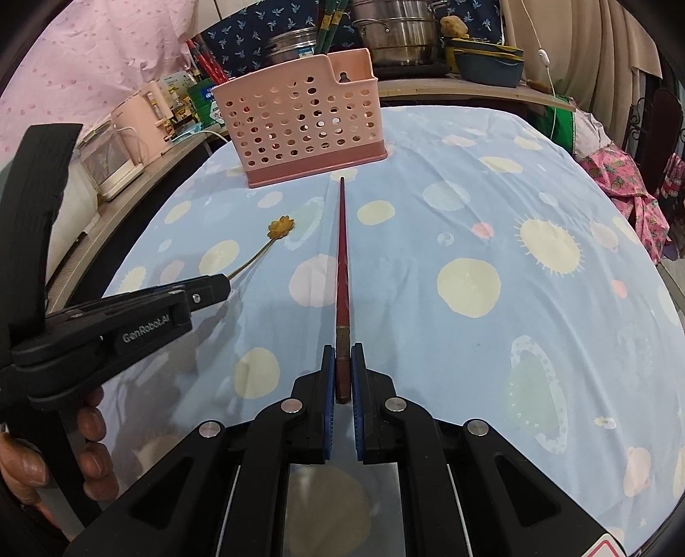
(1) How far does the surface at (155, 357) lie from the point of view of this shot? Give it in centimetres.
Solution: 17.8 centimetres.
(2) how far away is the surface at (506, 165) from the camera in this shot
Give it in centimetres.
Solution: 25.2 centimetres.
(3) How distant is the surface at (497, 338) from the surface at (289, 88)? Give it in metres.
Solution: 0.298 metres.
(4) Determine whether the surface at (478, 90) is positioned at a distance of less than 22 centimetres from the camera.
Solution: No.
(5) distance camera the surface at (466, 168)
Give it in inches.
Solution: 10.0 inches.
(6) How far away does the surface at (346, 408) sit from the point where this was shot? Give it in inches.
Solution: 5.2 inches.
